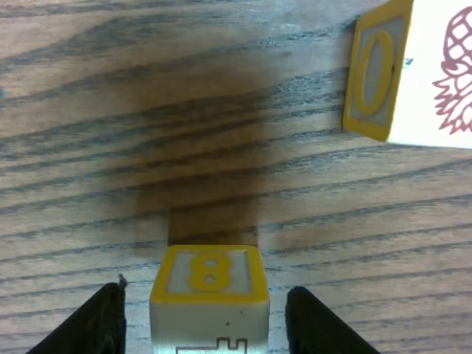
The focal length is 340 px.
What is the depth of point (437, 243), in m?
0.108
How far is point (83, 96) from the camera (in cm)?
9.8
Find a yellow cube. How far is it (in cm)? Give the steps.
Pixel: (209, 295)
Edge pixels: (150, 306), (268, 306)
Span in the image = 268 − 150 = 118 px
Real span ≈ 2.9 cm
Depth = focal length × real span / span in the image = 340 × 2.9 / 118 = 8.4 cm
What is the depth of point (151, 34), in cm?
9.3
